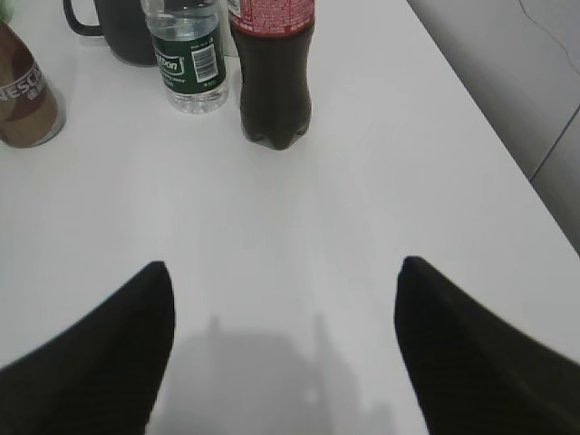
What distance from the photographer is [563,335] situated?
28.2 centimetres

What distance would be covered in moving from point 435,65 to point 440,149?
0.361 ft

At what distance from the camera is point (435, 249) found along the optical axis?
31.8 cm

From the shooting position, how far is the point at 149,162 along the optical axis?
14.46 inches

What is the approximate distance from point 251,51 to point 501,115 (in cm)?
26.7

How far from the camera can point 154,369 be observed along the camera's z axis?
10.6 centimetres

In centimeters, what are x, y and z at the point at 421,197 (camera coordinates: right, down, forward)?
(10.0, -0.3, 34.4)

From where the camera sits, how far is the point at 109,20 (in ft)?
1.34

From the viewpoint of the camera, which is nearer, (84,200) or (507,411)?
(507,411)

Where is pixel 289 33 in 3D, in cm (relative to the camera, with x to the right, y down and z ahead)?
(-0.2, -10.8, 28.6)

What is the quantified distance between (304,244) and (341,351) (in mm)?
79

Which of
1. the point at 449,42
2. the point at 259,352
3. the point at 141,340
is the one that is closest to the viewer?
the point at 141,340

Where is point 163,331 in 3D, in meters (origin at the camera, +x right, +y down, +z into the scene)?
(-0.033, 0.033, 0.114)

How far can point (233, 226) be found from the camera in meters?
0.33

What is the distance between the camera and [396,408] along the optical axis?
259mm

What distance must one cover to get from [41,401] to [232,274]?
0.796 ft

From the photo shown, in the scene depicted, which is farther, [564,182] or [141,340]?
[564,182]

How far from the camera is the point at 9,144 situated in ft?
1.22

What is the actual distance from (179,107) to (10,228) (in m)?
0.16

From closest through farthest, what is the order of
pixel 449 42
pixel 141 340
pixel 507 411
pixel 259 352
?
pixel 507 411 → pixel 141 340 → pixel 259 352 → pixel 449 42

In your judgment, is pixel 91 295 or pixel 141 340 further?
pixel 91 295

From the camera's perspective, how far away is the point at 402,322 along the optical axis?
4.68 inches

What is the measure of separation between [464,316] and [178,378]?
22.4cm
